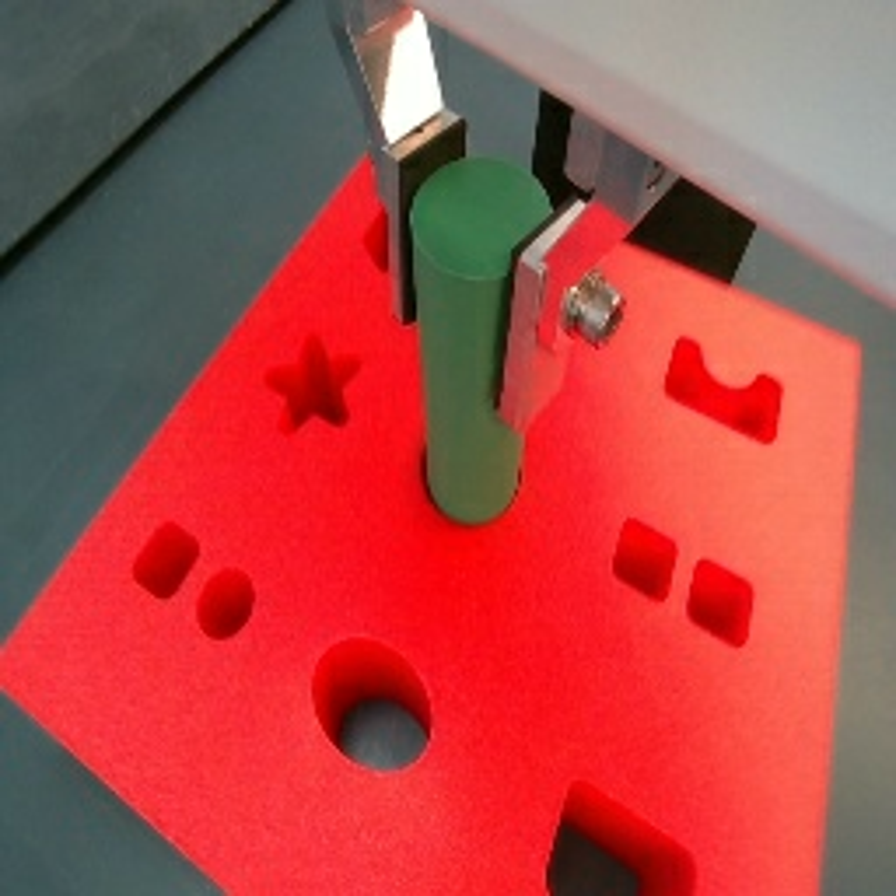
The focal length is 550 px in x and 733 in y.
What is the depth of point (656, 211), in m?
0.289
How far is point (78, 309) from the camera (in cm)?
29.3
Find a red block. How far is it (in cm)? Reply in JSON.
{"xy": [638, 656], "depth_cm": 16.4}
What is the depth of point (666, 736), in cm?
15.4
